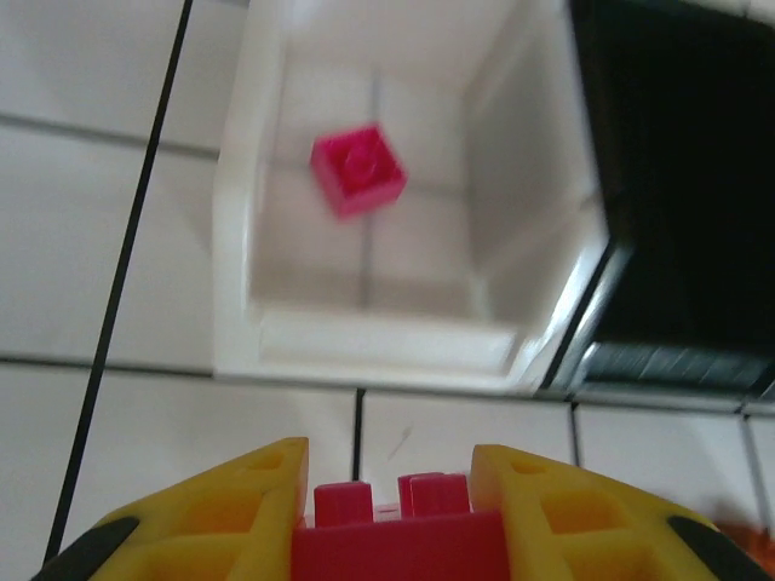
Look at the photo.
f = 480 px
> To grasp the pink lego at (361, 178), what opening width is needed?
around 34 mm
